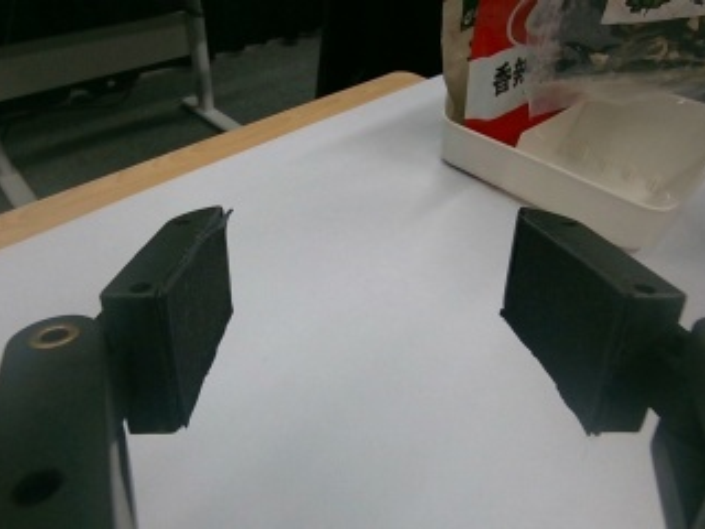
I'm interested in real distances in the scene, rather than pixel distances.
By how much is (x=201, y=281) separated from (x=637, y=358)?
0.251 feet

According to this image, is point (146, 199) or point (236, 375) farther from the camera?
point (146, 199)

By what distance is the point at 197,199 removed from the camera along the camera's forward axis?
0.426 metres

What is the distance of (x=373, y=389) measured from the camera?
297mm

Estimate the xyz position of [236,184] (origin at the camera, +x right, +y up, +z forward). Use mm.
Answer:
(-109, 76, 449)

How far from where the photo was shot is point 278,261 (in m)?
0.376

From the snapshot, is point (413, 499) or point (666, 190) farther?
point (666, 190)

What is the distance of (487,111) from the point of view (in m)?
0.446

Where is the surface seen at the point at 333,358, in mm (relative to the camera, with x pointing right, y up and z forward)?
(-12, -61, 312)

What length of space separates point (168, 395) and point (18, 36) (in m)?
2.062

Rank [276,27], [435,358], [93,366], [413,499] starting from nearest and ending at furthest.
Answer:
[93,366], [413,499], [435,358], [276,27]

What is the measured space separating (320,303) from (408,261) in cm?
8.6

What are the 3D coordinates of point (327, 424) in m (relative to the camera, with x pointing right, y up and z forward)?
(-0.015, -0.092, 0.276)

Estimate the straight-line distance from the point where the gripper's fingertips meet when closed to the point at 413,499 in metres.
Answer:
0.192

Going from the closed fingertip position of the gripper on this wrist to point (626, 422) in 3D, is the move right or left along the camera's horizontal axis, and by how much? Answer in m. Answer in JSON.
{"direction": "right", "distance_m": 0.046}

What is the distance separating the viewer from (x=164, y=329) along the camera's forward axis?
7.4 centimetres

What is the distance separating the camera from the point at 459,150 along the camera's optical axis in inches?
18.89

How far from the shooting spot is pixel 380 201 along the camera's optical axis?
1.465ft

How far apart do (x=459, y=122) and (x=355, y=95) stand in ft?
0.751

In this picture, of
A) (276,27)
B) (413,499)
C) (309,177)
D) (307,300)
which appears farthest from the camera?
(276,27)

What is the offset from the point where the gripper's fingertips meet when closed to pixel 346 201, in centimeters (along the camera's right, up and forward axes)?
(-0.7, 5.3, 33.4)

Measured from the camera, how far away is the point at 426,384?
303 mm

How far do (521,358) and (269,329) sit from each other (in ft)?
0.561

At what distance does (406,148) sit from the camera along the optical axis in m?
0.526

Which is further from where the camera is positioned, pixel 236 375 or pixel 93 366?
pixel 236 375

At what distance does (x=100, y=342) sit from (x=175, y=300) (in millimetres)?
13

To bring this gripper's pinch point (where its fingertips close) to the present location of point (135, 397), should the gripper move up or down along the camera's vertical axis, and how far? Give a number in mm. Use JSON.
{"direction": "down", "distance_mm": 27}
